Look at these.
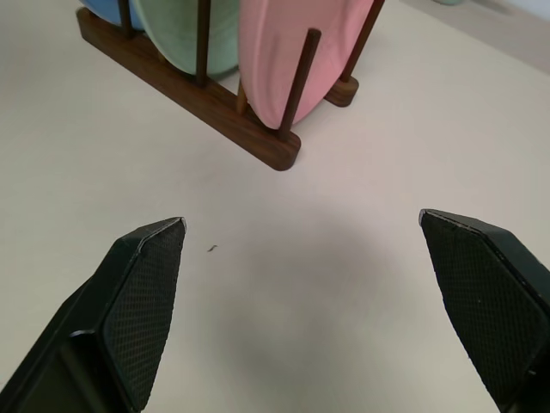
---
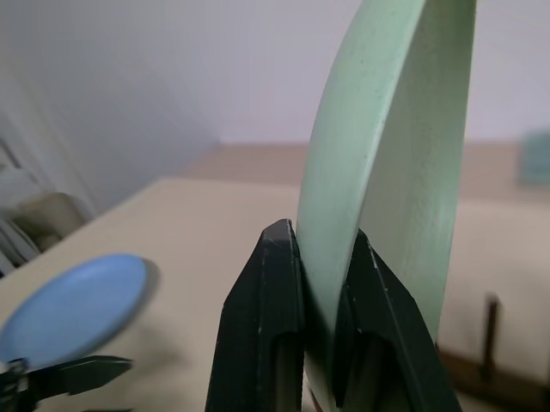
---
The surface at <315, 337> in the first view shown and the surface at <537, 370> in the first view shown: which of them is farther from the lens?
the surface at <315, 337> in the first view shown
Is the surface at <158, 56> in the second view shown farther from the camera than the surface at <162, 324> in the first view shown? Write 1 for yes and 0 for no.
1
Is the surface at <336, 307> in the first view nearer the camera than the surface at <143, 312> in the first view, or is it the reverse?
the surface at <143, 312> in the first view
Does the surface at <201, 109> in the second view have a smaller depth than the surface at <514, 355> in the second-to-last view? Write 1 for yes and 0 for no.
0
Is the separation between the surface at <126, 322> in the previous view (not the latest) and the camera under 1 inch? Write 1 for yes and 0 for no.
0
